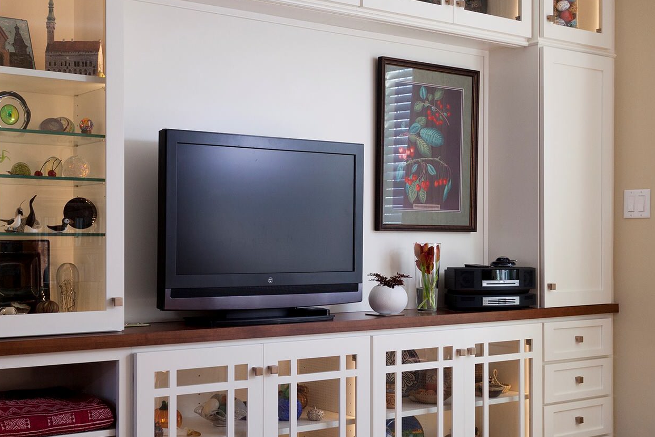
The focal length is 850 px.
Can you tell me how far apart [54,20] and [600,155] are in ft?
8.30

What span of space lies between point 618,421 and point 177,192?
2.38 meters

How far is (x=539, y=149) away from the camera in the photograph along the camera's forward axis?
12.1 ft

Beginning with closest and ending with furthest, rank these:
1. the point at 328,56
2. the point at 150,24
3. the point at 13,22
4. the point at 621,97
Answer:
the point at 13,22 → the point at 150,24 → the point at 328,56 → the point at 621,97

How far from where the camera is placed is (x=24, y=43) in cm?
233

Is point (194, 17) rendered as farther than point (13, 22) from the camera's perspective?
Yes

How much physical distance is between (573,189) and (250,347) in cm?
178

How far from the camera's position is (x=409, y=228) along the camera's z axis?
3.59m

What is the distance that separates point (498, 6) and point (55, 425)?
7.95 feet

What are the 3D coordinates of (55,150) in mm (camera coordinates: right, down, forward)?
(-795, -199, 2407)

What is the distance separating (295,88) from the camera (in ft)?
10.7

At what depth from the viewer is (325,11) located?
3.06 m

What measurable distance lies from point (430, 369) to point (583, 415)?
37.3 inches

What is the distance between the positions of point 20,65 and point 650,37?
276cm

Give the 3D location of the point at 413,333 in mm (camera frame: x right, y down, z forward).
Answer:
(309, 418, 3150)

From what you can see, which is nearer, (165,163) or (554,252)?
(165,163)

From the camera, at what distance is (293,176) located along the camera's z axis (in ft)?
9.83

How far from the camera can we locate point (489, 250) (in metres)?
3.89

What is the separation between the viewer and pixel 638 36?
12.8ft

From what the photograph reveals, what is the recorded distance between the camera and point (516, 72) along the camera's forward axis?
12.4ft

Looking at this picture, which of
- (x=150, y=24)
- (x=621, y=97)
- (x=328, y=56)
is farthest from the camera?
(x=621, y=97)

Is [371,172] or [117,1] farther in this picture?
[371,172]

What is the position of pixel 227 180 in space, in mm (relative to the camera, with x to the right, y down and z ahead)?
(-335, -128, 2804)
